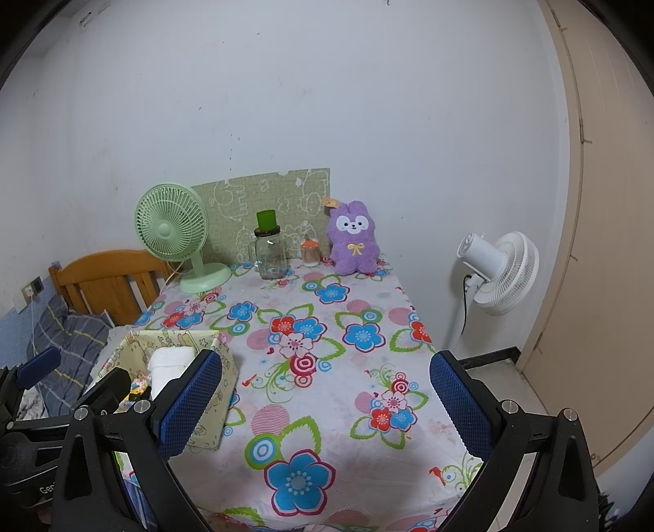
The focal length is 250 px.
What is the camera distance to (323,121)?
622mm

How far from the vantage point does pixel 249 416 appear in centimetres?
31.6

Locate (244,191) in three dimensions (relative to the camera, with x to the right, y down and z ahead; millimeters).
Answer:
(-248, -272, 710)

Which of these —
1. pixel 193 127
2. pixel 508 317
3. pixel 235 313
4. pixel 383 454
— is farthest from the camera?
pixel 508 317

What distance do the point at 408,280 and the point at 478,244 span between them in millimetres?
298

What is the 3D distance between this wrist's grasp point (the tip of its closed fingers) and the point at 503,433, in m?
0.095

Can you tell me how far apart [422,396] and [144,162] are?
0.997m

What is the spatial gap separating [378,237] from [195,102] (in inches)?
29.23

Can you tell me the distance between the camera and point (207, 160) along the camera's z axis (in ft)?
2.143

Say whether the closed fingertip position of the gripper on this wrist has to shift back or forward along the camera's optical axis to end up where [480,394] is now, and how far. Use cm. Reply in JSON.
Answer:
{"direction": "back", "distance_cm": 5.8}

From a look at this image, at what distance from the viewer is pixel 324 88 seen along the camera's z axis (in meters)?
0.572

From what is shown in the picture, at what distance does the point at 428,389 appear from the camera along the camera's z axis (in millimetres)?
335

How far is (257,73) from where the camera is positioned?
53.4cm

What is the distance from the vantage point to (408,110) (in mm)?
602

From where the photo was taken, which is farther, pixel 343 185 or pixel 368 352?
pixel 343 185

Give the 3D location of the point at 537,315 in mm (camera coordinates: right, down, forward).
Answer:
(1104, 181, 955)

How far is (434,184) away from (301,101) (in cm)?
48.4

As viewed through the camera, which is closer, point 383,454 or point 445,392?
point 445,392

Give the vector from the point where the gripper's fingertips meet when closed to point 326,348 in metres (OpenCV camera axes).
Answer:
(0.001, 0.085, 0.311)

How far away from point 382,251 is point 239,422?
2.193 ft

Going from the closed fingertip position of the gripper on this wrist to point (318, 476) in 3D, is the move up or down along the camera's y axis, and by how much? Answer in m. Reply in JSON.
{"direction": "down", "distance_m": 0.197}

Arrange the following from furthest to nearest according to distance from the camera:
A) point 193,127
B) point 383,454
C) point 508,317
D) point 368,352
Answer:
point 508,317
point 193,127
point 368,352
point 383,454

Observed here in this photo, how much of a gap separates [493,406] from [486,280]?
2.527 ft

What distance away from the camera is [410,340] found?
438mm

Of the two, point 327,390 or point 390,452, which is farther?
point 327,390

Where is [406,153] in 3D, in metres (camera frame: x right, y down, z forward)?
(0.249, -0.385, 0.668)

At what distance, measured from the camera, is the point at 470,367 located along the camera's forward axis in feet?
3.788
